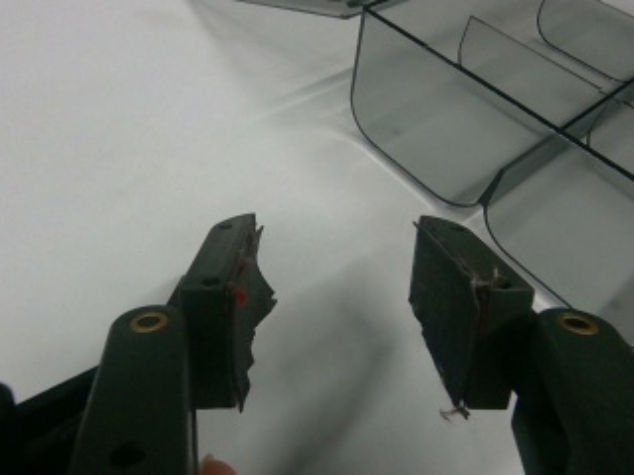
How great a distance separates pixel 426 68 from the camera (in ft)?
0.40

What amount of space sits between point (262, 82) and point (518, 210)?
0.11 meters

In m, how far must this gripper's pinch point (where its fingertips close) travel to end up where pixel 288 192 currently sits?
0.04

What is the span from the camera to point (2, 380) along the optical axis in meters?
0.10

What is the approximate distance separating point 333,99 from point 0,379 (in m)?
0.14

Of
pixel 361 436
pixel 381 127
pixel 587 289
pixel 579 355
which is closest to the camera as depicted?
pixel 579 355

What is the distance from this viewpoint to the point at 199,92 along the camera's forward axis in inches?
6.75

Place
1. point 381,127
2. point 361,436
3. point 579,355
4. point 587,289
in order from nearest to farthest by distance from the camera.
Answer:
point 579,355 → point 361,436 → point 587,289 → point 381,127

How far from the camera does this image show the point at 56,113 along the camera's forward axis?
0.16 meters

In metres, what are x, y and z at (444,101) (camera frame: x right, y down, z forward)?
(0.037, -0.040, 0.127)

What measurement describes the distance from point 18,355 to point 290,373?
7.0cm

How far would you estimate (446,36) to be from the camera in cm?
17.3

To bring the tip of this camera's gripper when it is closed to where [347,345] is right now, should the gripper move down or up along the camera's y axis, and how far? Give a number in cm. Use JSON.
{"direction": "down", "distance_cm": 2.1}

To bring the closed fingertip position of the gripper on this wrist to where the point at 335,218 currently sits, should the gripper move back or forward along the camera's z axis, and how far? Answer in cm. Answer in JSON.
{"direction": "forward", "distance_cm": 2.6}

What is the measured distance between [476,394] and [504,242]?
73 mm

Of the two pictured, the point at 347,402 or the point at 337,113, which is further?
the point at 337,113

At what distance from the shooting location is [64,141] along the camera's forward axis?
0.15m

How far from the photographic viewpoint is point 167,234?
0.13 m

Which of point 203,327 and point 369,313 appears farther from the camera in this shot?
point 369,313

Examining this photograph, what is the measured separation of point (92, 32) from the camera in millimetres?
190

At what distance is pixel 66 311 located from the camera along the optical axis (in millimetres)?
114

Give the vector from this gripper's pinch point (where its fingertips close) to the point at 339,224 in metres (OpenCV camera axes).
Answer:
(0.003, -0.012, 0.025)

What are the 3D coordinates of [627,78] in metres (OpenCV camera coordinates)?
(0.138, -0.071, 0.197)

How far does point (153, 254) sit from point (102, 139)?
5.6cm

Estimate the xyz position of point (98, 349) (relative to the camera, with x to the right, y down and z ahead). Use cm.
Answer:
(-5.7, 2.9, 10.9)

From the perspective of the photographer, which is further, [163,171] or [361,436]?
[163,171]

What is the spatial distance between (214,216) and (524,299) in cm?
9.5
